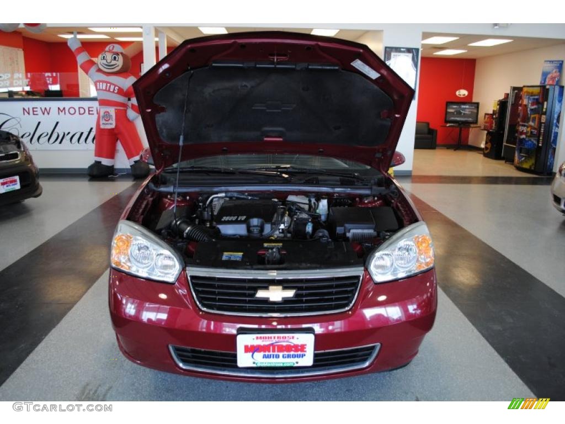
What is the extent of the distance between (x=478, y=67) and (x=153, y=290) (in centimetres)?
1345

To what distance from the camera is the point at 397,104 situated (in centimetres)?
218

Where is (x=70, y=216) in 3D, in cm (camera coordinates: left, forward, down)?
(222, 462, 5)

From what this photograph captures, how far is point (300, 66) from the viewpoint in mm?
2086

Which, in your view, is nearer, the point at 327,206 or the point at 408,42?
the point at 327,206

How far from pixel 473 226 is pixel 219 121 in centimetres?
319

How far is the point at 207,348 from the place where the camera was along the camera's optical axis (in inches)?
60.6

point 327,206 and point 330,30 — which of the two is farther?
point 330,30

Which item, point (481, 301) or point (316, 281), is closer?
point (316, 281)

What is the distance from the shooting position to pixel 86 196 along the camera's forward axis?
5.57m

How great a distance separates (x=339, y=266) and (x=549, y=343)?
4.69ft

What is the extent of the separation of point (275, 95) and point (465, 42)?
8.55 meters

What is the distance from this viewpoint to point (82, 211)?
484cm

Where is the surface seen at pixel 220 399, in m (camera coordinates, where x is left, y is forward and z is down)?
(0.26, 1.85, 0.79)

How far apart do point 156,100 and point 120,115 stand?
4.87m

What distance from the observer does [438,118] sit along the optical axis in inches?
512

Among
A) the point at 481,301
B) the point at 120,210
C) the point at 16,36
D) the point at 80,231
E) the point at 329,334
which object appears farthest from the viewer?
the point at 16,36

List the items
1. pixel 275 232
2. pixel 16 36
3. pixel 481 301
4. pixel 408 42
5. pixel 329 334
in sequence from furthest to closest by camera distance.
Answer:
1. pixel 16 36
2. pixel 408 42
3. pixel 481 301
4. pixel 275 232
5. pixel 329 334

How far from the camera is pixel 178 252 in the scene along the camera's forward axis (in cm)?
167

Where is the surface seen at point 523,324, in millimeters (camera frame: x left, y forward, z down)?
(-1357, 2486, 635)

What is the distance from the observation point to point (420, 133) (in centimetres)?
1224

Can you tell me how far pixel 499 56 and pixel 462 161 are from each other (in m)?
3.70

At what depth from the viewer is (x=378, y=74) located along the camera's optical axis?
2021mm
